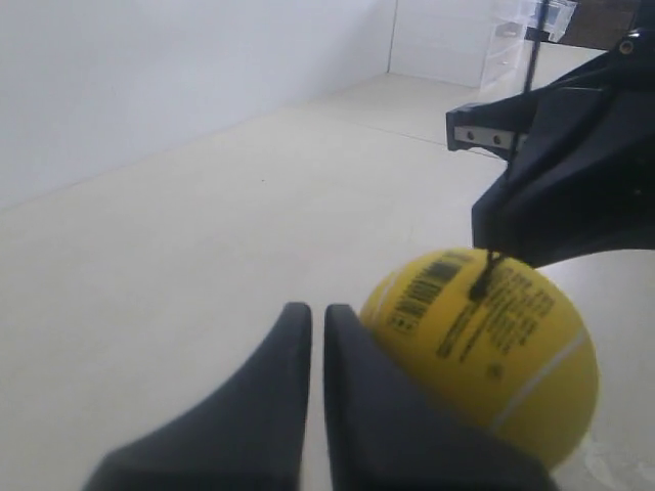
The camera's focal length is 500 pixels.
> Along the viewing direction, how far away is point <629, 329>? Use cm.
41.4
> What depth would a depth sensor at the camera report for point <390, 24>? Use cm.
107.3
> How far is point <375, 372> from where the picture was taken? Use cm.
8.4
